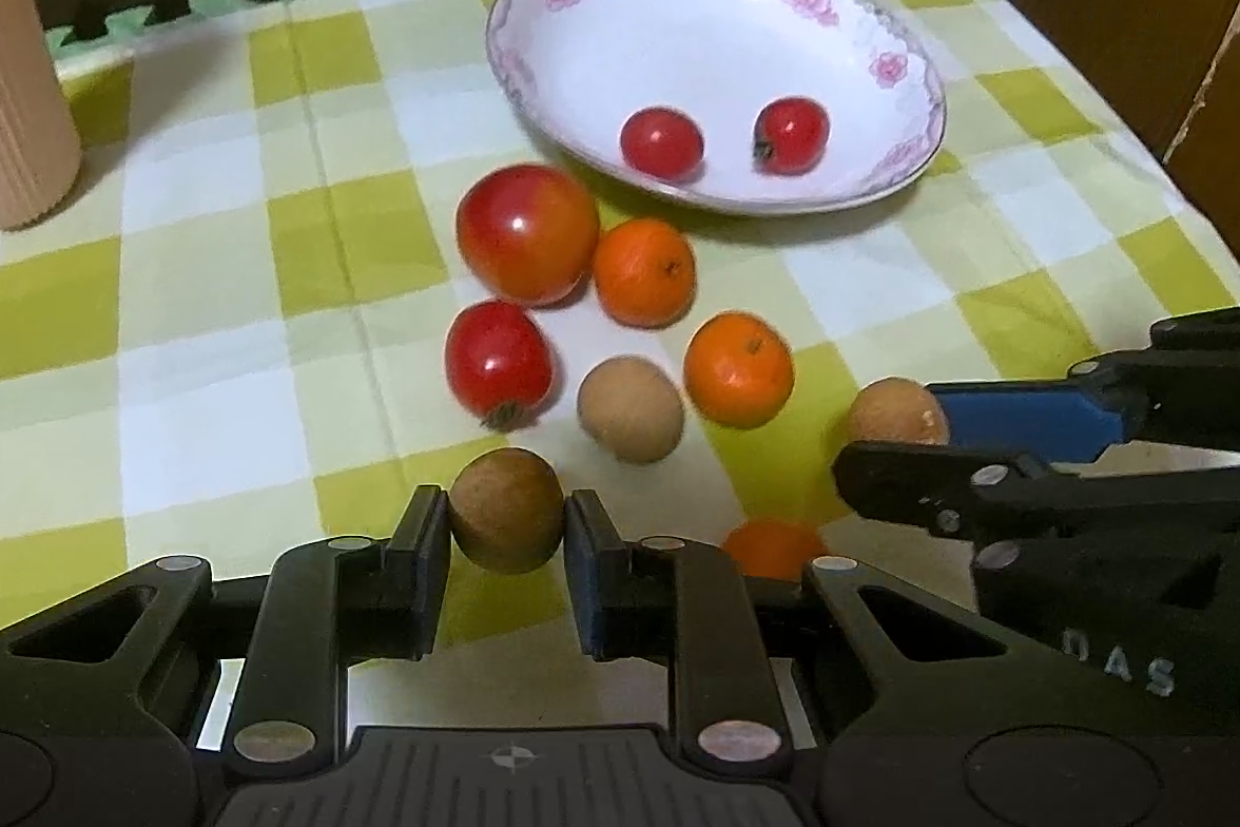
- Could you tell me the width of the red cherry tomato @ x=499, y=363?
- 3.3 cm
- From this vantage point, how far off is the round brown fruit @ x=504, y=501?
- 14.5 cm
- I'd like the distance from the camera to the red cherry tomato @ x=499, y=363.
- 21.1 cm
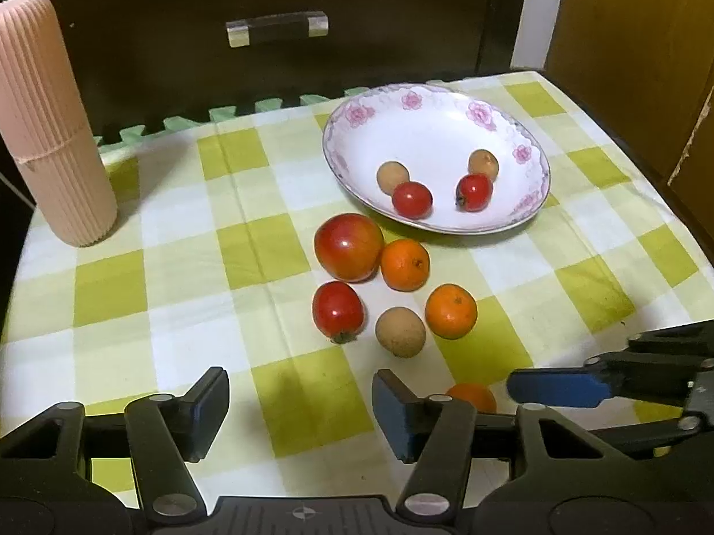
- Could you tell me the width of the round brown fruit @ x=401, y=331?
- 3.2 cm
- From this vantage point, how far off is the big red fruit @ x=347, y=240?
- 25.7 cm
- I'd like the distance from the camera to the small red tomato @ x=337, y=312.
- 24.2 cm
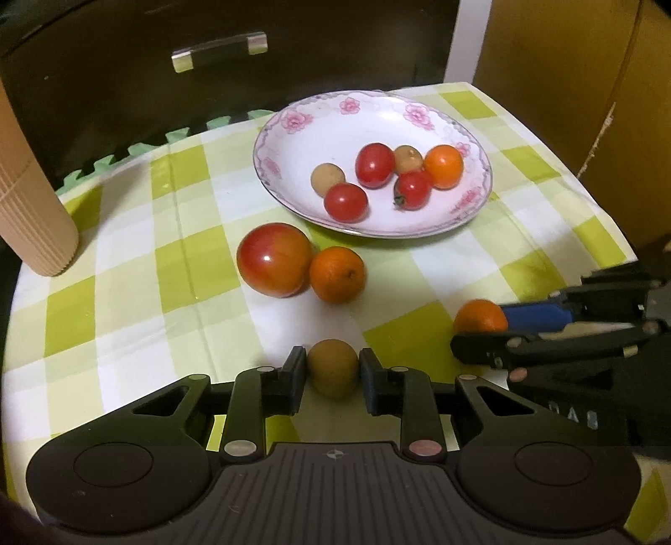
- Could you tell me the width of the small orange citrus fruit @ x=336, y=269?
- 3.3 cm
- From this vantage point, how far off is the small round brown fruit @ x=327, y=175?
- 20.7 cm
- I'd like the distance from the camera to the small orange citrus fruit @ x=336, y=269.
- 17.3 cm
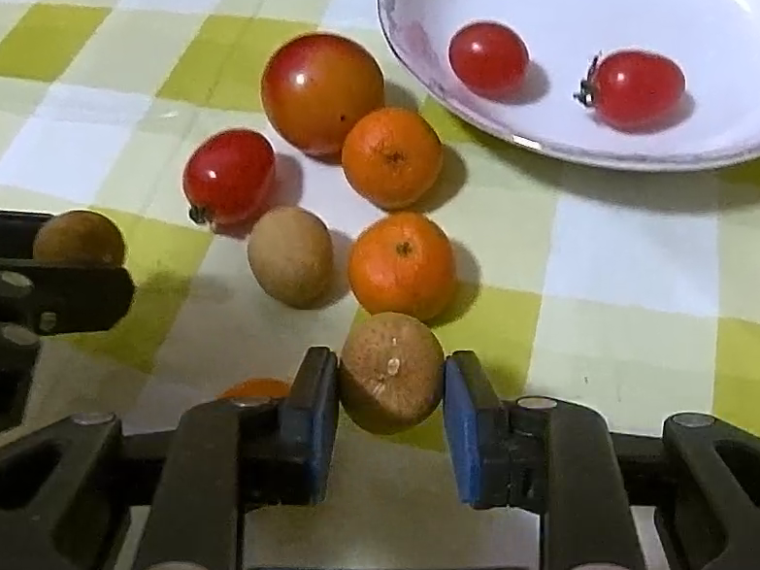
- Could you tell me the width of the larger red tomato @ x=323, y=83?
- 4.1 cm
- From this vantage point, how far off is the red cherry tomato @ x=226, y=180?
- 23.4 cm
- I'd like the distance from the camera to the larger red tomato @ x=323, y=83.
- 24.2 cm
